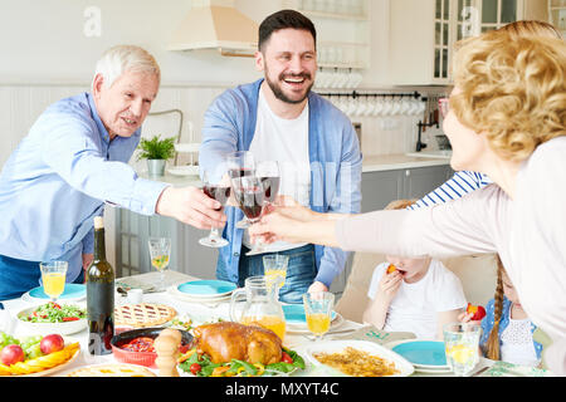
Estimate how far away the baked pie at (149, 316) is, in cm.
184.2
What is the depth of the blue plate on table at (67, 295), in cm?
206.2
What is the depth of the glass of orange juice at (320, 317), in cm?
163.6
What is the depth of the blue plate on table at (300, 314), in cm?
187.4
